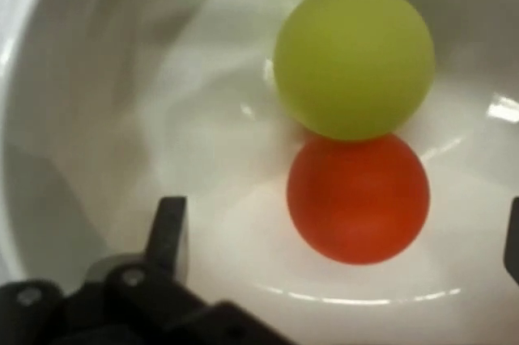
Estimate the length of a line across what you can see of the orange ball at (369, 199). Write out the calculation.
True size ≈ 3.7 cm
Edges: (287, 200), (428, 199)
Size in pixels = sqrt((428 - 287)^2 + (200 - 199)^2) = 141 px
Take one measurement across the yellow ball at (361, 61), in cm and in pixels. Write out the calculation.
True size ≈ 3.5 cm
Edges: (274, 61), (434, 61)
Size in pixels = 434 - 274 = 160 px
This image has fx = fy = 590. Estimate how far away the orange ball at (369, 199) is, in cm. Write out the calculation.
Distance = focal length * true size / size in pixels = 590 * 3.7 / 141 = 15.5 cm
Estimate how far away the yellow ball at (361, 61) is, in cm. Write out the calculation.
Distance = focal length * true size / size in pixels = 590 * 3.5 / 160 = 12.9 cm
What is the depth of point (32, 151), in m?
0.115
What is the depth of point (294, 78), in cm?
13.3
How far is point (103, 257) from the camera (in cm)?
14.3
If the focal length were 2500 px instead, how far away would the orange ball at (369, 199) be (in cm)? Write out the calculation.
Distance = focal length * true size / size in pixels = 2500 * 3.7 / 141 = 65.6 cm
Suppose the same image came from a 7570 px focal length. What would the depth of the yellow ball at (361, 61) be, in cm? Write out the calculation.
Distance = focal length * true size / size in pixels = 7570 * 3.5 / 160 = 165.6 cm
